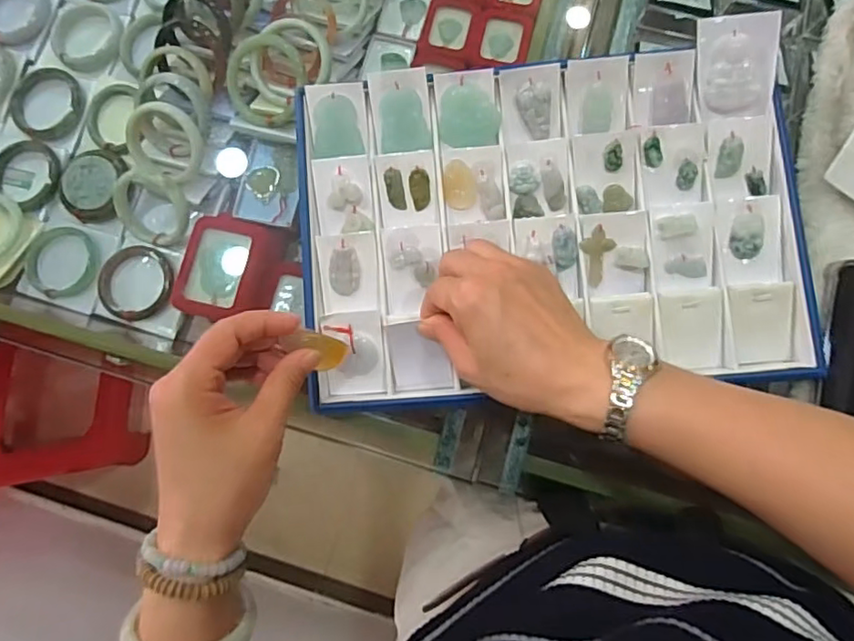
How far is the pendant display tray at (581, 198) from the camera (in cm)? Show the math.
Edge pixels: (301, 239), (796, 194)
Actual size ~ 35.7 cm
Size in the image = sqrt((796 - 301)**2 + (239 - 194)**2) = 497 px
Focal length ~ 590 px
Depth = focal length * actual size / size in the image = 590 * 35.7 / 497 = 42.4 cm
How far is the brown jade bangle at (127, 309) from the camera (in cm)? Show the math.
Edge pixels: (136, 244), (136, 322)
Actual size ~ 7.0 cm
Size in the image = 322 - 244 = 78 px
Depth = focal length * actual size / size in the image = 590 * 7.0 / 78 = 52.9 cm
